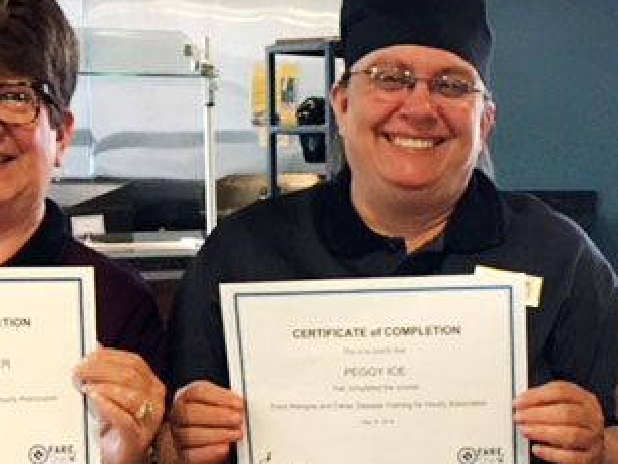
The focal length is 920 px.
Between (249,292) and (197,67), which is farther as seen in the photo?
(197,67)

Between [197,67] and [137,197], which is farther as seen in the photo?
[137,197]

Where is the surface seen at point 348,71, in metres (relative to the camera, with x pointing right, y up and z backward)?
(0.07, 0.28, -1.57)

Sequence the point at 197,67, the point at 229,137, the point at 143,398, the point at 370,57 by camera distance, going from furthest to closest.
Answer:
the point at 229,137 → the point at 197,67 → the point at 370,57 → the point at 143,398

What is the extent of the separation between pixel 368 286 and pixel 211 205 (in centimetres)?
192

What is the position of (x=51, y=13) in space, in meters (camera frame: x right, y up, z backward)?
(-0.39, 0.33, -1.44)

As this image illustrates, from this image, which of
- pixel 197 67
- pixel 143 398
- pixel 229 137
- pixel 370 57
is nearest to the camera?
pixel 143 398

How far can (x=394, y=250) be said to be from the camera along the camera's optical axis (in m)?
1.54

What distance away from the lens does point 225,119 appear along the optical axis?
539 centimetres

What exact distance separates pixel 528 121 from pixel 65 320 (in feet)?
13.8

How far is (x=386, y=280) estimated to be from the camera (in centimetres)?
122

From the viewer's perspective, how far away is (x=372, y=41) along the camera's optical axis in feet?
5.00

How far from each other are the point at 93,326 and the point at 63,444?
0.51ft

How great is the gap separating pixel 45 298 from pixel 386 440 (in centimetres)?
49

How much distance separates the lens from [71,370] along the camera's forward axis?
1.21m

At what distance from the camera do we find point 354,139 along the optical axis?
1.53 m

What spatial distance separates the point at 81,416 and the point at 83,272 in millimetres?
186

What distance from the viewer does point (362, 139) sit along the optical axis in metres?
1.51

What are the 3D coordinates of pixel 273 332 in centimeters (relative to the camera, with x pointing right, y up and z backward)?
(-5, -14, -126)

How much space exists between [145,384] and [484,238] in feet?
1.99

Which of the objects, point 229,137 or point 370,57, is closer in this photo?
point 370,57

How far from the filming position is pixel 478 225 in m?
1.52

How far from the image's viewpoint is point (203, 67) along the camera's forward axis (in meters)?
3.00
